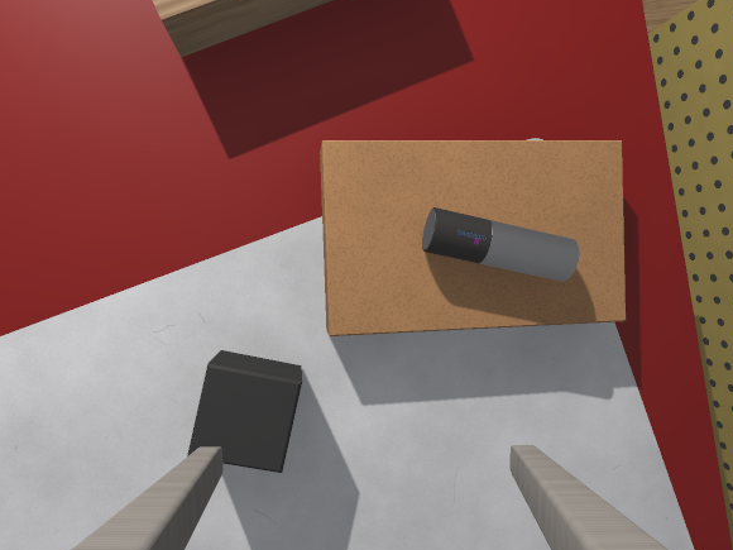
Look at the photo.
In the actual world, the box located at column 478, row 182 is how far from the battery located at column 499, row 244? Roughly is fine.
=> 38 millimeters
I want to know how far the surface at column 392, row 266 is from the camera. Roughly is fine.
=> 242 millimeters
Need depth of the surface at column 161, row 60 from the camera. Roughly is fine.
=> 252 millimeters
